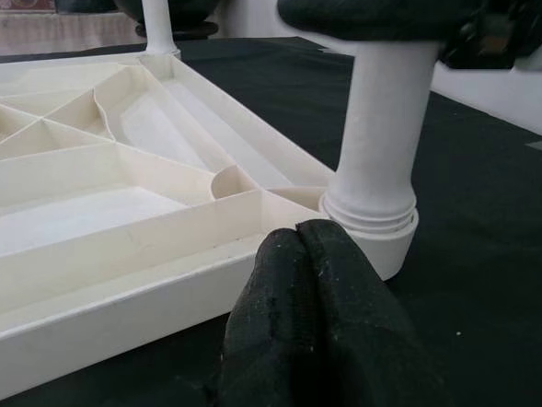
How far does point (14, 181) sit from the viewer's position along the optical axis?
0.285 m

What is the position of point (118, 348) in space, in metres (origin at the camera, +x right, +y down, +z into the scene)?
(-0.072, 0.069, 0.177)

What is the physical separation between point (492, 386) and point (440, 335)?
0.098 ft

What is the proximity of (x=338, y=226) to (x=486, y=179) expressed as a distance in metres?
0.298

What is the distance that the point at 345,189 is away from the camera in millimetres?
206

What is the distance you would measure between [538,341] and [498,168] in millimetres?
209

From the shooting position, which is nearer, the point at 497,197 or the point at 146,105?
the point at 497,197

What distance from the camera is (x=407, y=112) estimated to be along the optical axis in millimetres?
174

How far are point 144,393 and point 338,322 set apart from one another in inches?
5.36

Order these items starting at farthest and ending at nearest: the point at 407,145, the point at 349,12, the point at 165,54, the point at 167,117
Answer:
the point at 165,54, the point at 167,117, the point at 407,145, the point at 349,12

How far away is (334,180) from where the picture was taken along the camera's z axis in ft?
0.706

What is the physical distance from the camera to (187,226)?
22.6cm

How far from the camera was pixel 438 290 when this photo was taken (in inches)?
8.43

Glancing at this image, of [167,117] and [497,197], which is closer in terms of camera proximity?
[497,197]

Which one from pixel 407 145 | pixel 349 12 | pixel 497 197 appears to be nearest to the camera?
pixel 349 12

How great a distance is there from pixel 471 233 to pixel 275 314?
241 mm

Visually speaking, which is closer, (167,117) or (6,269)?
(6,269)

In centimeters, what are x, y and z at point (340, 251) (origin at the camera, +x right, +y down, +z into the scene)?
(1.4, 1.0, 7.7)

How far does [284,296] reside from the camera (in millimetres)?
67

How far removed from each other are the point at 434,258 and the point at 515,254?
0.056 meters

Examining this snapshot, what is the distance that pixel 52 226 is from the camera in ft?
0.873

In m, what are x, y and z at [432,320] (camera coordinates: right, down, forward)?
(0.085, 0.062, 0.197)

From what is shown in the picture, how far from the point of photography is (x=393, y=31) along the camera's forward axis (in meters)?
0.144
